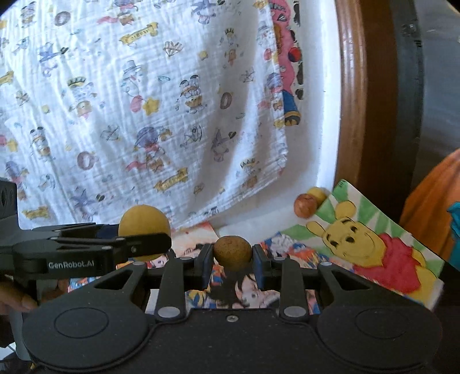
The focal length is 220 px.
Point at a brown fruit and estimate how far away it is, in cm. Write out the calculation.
Location: (232, 251)
Edge pixels: (232, 235), (232, 270)
Size in the image = 270 − 235 = 35 px
Real size ≈ 2.2 cm
Distance from the camera = focal length × real size / size in the image = 220 × 2.2 / 35 = 13.8 cm
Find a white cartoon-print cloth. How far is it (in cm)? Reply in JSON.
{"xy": [126, 103], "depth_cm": 31.0}
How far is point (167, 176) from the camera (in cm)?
39.6
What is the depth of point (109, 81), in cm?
28.1
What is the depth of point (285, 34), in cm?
39.2
